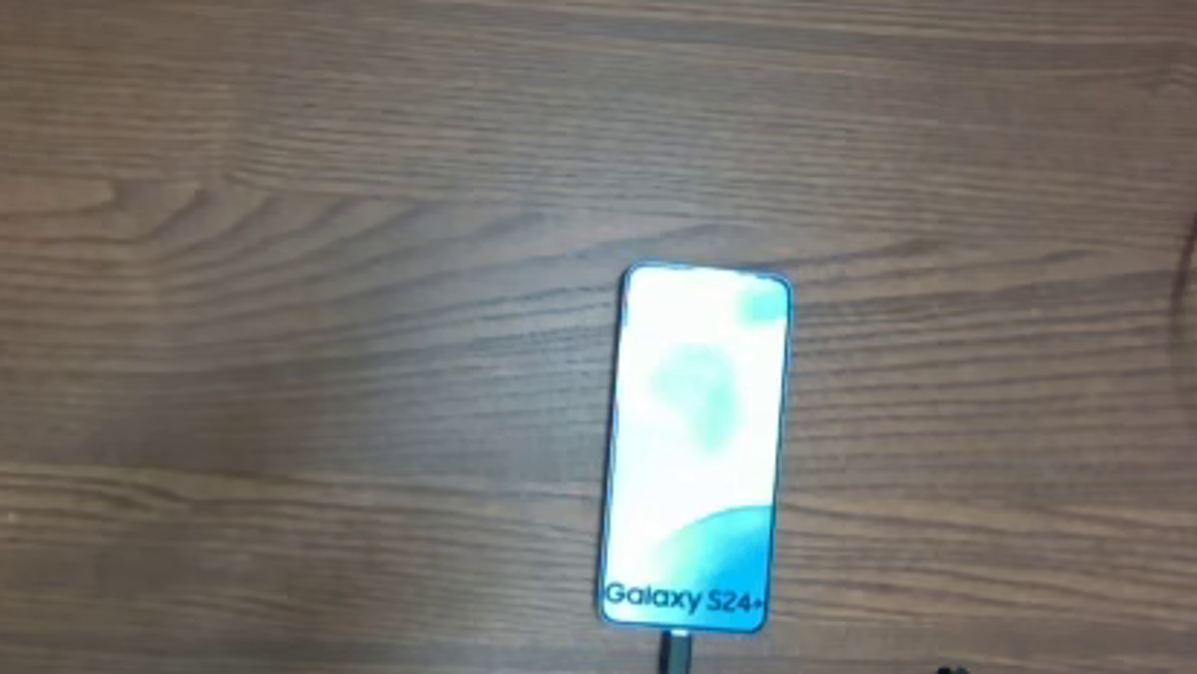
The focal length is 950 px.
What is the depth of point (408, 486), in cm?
41.1
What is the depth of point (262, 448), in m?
0.407
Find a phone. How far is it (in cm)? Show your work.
Location: (701, 344)
Endpoints: (681, 630), (710, 268)
Apparent size = √((710 - 681)² + (630 - 268)²) = 363 px
Real size ≈ 15.8 cm
Depth = focal length · real size / apparent size = 950 · 15.8 / 363 = 41.3 cm
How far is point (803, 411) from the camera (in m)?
0.425
